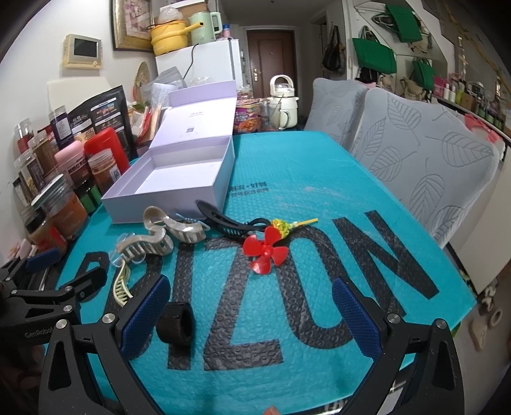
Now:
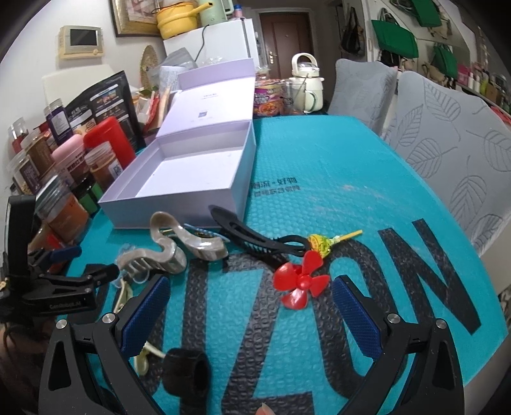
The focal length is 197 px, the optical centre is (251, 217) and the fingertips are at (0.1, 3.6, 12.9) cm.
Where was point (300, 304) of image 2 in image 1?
[265, 270]
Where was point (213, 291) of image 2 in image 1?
[197, 264]
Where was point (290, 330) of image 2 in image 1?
[258, 289]
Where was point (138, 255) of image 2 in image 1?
[135, 240]
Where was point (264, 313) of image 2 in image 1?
[238, 277]
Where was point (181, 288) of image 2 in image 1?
[171, 264]
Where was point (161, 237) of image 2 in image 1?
[153, 226]
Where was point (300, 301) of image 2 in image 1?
[265, 267]
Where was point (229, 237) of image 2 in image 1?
[210, 224]
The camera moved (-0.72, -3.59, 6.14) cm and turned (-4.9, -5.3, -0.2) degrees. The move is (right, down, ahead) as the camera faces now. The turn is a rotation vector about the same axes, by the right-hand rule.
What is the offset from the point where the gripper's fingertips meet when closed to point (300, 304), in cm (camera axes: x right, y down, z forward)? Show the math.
Same point in image 1: (265, 270)
Lens distortion: too large to triangulate
Depth by eye ≈ 15.6 cm
Right of the camera ≈ 4.3 cm
Down from the camera ≈ 7.5 cm
Offset = (right, down, depth) − fingertips = (4.3, 7.5, 15.6) − (0.1, 3.6, 12.9) = (4.2, 3.9, 2.7) cm
Between the fingers? no
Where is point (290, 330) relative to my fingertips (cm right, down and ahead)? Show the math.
Same point in image 1: (258, 289)
Lens distortion: too large to triangulate
Depth by eye ≈ 14.7 cm
Right of the camera ≈ 3.3 cm
Down from the camera ≈ 9.7 cm
Offset = (right, down, depth) − fingertips = (3.3, 9.7, 14.7) − (0.1, 3.6, 12.9) = (3.2, 6.1, 1.8) cm
Between the fingers? no
